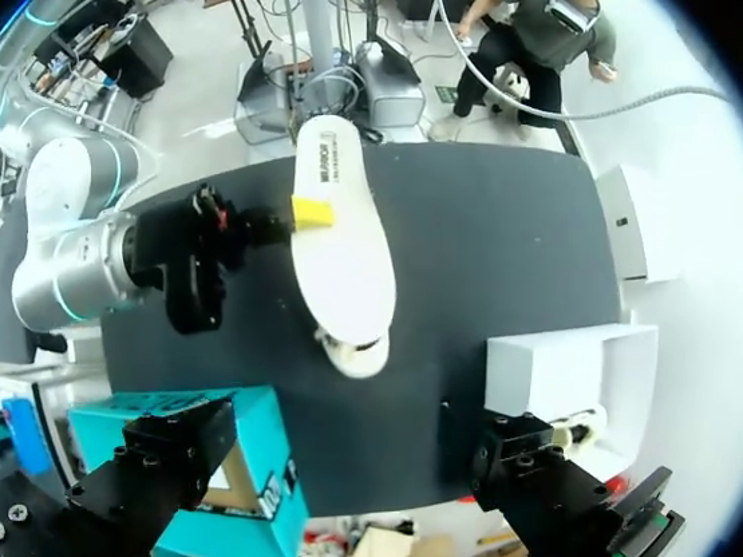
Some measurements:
Determine whether the insole at (342, 244) is wider than 8 inches. Reply YES or NO. NO
Estimate how far from the lens the insole at (342, 244) is. In inches, please. Reply in plain English. 9.4 inches or so.
